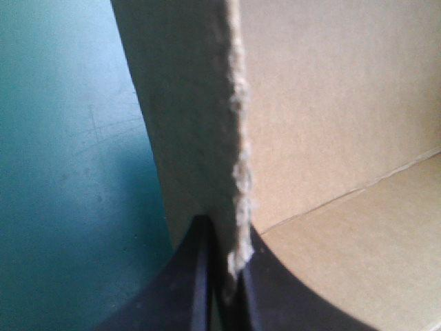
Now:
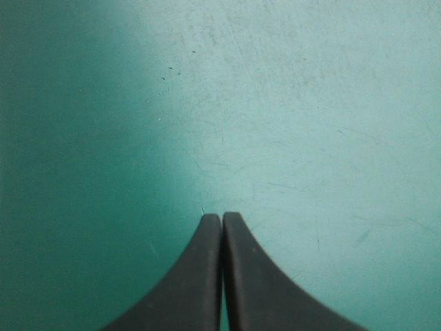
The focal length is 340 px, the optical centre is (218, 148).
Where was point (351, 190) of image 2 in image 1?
out of view
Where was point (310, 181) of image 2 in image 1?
out of view
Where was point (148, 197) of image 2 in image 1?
out of view
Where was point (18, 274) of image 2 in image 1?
out of view
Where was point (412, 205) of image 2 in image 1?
out of view
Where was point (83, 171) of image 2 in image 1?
out of view
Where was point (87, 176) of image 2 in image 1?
out of view
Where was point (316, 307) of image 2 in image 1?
on the gripper
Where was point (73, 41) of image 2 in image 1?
out of view
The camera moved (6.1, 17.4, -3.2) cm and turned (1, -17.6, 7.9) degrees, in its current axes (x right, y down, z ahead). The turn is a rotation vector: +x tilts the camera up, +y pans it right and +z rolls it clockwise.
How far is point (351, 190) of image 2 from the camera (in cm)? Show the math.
Match in image 1: out of view, so can't triangulate
Depth by eye ≈ 31.4 cm
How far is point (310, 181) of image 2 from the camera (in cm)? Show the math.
Match in image 1: out of view, so can't triangulate
Depth by eye ≈ 31.5 cm
